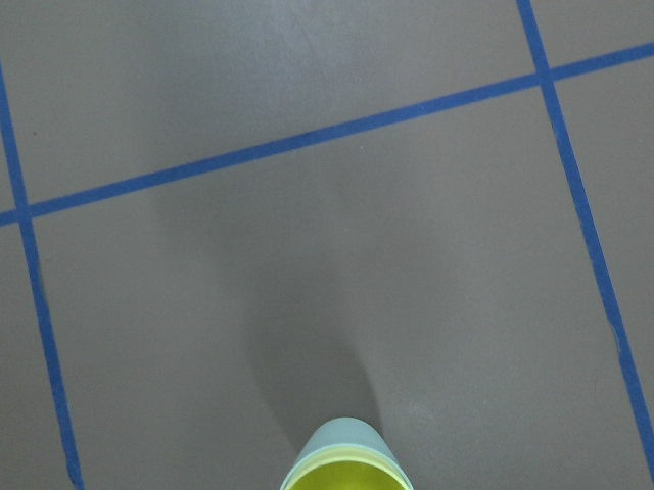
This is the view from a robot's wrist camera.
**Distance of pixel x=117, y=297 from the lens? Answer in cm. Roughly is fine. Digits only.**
35

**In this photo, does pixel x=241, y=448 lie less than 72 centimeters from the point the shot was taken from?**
Yes

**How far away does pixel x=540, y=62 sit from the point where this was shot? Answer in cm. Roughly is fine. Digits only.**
35

